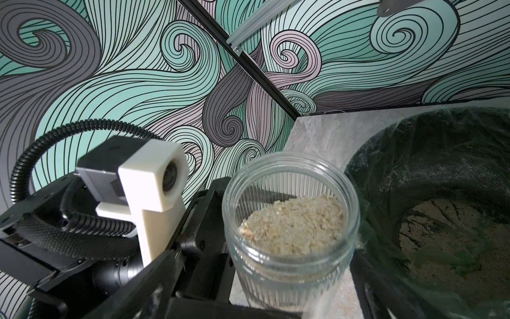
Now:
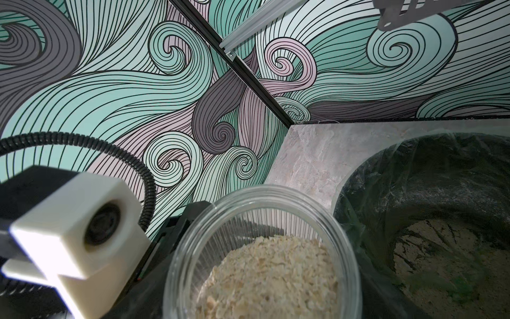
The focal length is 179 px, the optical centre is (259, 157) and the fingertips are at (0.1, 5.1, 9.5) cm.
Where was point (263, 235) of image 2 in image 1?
[279, 199]
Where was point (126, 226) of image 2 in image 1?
[180, 183]
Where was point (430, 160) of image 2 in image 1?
[429, 137]
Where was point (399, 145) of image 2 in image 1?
[399, 123]
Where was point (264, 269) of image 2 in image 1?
[286, 212]
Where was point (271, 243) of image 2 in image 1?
[287, 202]
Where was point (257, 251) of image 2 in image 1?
[278, 205]
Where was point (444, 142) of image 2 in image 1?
[441, 117]
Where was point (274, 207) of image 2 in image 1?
[290, 170]
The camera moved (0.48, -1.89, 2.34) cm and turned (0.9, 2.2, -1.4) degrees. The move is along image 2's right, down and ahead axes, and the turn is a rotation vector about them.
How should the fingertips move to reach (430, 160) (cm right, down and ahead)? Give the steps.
Match in image 1: (429, 137)
Lens distortion: small, but non-square pixels can throw off triangulation
Estimated depth ≈ 21.5 cm
Right of the camera = (x - centre x) * depth / focal length = (430 - 259) * 21.5 / 179 = 20.5 cm
Down from the camera = (y - centre y) * depth / focal length = (160 - 157) * 21.5 / 179 = 0.4 cm
From the fingertips = (right, down, depth) - fingertips = (20.5, 0.4, 21.5) - (0.1, 5.1, 9.5) = (20.4, -4.7, 12.0) cm
Between the fingers? no
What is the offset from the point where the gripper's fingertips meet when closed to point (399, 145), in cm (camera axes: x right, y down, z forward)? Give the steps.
Match in image 1: (399, 123)
Lens distortion: small, but non-square pixels can throw off triangulation
Estimated depth ≈ 20.8 cm
Right of the camera = (x - centre x) * depth / focal length = (399 - 259) * 20.8 / 179 = 16.3 cm
Down from the camera = (y - centre y) * depth / focal length = (145 - 157) * 20.8 / 179 = -1.4 cm
From the fingertips = (right, down, depth) - fingertips = (16.3, -1.4, 20.8) - (0.1, 5.1, 9.5) = (16.2, -6.5, 11.3) cm
Between the fingers? no
